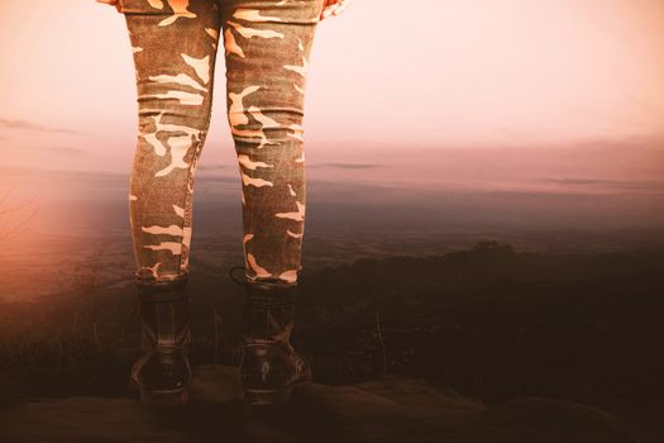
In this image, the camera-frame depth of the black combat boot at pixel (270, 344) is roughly 1.59 meters.
